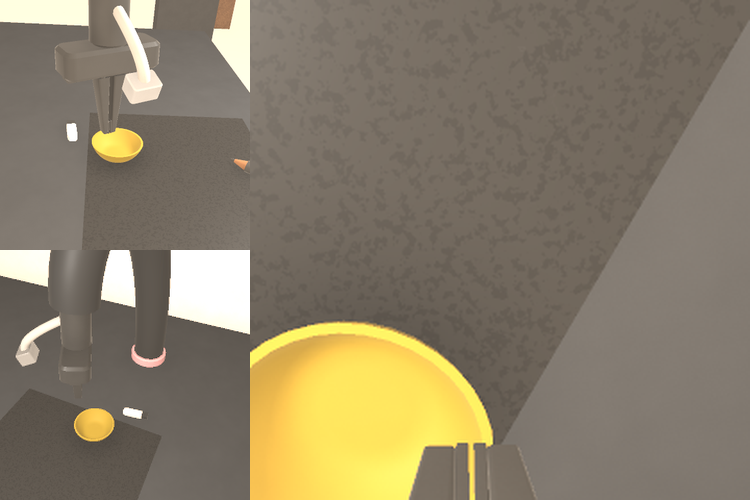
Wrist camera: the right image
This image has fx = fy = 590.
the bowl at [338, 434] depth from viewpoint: 18 centimetres
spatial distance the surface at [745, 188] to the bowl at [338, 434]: 14 centimetres
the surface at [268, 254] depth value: 17 centimetres
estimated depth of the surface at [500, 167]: 17 centimetres
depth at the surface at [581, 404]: 19 centimetres
